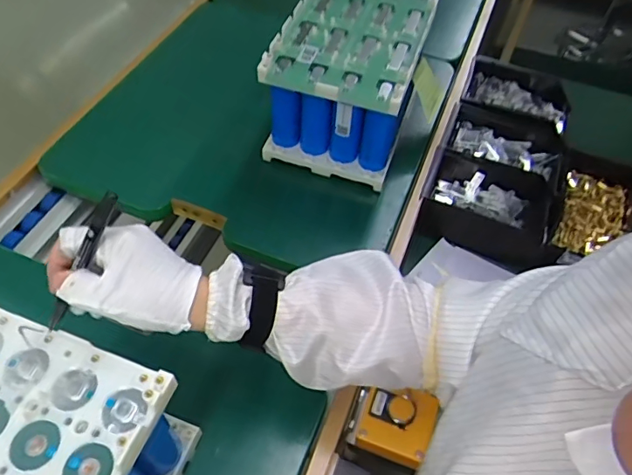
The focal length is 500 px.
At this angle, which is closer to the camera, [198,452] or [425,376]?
[425,376]

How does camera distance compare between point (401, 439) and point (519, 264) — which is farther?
point (519, 264)

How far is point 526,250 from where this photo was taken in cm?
65.2

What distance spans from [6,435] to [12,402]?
0.023 meters

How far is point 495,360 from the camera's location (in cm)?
32.3

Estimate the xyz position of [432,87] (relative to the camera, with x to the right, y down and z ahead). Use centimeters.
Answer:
(16.7, -21.5, 72.4)

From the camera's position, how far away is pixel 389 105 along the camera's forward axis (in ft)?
1.859

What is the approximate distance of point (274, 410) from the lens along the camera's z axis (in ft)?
1.653

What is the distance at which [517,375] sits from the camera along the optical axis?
0.978 ft

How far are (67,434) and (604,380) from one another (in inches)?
13.40

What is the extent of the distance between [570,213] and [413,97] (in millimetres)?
266

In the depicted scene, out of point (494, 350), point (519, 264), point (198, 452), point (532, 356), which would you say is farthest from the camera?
point (519, 264)

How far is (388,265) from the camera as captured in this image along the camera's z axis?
0.435 metres

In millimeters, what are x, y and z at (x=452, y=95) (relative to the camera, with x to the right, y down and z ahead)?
(207, -215, 764)

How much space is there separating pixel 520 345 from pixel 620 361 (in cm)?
5.6

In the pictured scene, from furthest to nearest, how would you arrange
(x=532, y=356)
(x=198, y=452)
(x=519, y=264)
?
1. (x=519, y=264)
2. (x=198, y=452)
3. (x=532, y=356)

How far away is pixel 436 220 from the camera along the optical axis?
2.135 feet

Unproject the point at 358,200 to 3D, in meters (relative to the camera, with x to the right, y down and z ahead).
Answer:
(0.058, -0.051, 0.689)

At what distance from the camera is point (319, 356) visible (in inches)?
16.29

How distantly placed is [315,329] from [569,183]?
49.2 centimetres

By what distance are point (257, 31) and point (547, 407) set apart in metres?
0.691

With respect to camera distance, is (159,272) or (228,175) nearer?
(159,272)

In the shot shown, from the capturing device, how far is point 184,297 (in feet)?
1.265
